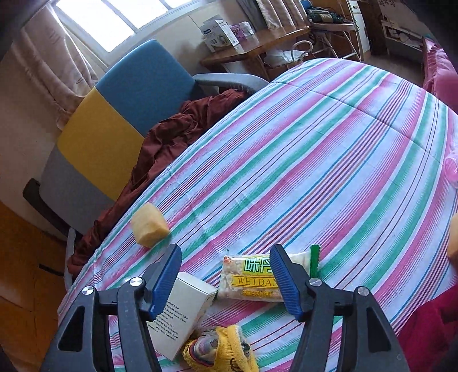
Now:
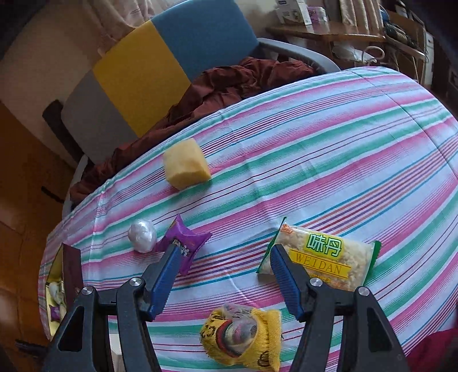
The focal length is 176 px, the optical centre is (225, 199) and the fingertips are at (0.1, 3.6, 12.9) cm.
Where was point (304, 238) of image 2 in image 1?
[241, 264]
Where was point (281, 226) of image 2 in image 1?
[223, 258]
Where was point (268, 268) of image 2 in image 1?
[223, 294]
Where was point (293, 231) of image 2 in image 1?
[232, 261]
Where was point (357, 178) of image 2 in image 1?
[287, 193]
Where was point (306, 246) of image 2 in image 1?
[244, 270]
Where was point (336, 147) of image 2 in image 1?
[264, 169]
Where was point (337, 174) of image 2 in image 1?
[268, 196]
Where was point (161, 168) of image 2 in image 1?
[133, 232]
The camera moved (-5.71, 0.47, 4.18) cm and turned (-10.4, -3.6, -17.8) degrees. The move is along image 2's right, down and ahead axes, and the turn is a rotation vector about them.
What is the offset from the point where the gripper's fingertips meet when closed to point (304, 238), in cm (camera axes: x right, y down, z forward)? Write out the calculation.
Match in image 1: (241, 264)
Lens distortion: too large to triangulate
Depth ≈ 14.0 cm
Right of the camera ≈ 6.9 cm
Down from the camera ≈ 3.4 cm
From the fingertips = (right, down, depth) - fingertips = (6.9, 3.4, 14.0) - (0.1, 3.6, 12.9) = (6.8, -0.2, 1.1) cm
Between the fingers? no
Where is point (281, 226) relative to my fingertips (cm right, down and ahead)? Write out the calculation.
Match in image 1: (223, 258)
Lens distortion: small
With the camera's turn undone = (223, 258) rotated by (10.4, 3.6, 17.8) degrees = (221, 223)
Disparity in x = 221 - 281 = -60 px
Pixels from centre = 221 - 225 = -4 px
Depth = (focal length × move right - pixels from centre × move ahead) / disparity = (176 × (-5.71) - (-4) × 4.18) / (-60) = (-1004.96 - (-16.72)) / (-60) = -988.24 / (-60) = 16.5 cm
Right of the camera ≈ 5.4 cm
Down from the camera ≈ 2.6 cm
From the fingertips = (right, down, depth) - fingertips = (5.4, 2.6, 16.5) - (0.1, 3.6, 12.9) = (5.3, -1.0, 3.6) cm
Between the fingers? no
